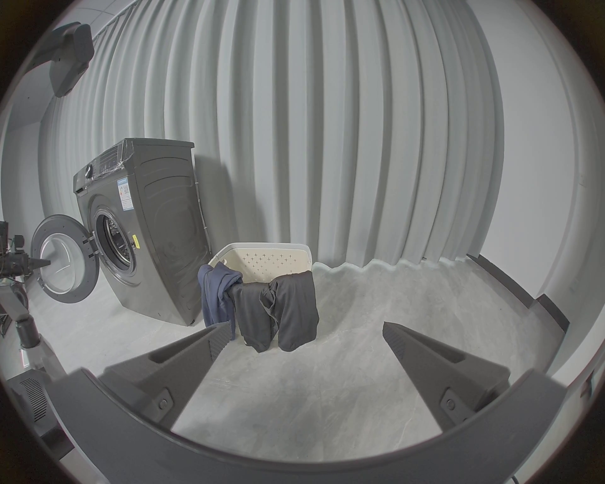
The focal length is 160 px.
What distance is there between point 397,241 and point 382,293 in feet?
1.27

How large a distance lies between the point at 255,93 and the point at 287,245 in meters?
0.87

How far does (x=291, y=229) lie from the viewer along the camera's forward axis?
1.04 m

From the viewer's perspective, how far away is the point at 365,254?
1.07 metres

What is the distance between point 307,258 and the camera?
2.184 feet

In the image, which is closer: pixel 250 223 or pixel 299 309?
pixel 299 309

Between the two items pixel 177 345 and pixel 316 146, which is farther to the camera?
pixel 316 146

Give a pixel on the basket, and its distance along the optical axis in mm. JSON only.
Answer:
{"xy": [265, 259], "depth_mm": 739}

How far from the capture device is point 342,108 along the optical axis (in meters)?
0.69

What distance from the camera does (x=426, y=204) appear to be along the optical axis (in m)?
0.93

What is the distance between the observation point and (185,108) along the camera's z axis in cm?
68.3

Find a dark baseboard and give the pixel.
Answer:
(510,286)

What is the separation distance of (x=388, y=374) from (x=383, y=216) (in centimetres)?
90.1

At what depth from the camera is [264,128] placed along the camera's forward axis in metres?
0.76

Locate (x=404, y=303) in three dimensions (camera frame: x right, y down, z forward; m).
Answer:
(0.572, 0.354, 0.802)

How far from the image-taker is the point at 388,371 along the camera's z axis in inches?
19.01

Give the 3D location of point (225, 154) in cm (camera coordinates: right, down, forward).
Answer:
(-43.9, -49.3, 81.0)

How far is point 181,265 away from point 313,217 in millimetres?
747

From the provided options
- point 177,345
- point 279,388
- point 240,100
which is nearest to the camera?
point 177,345
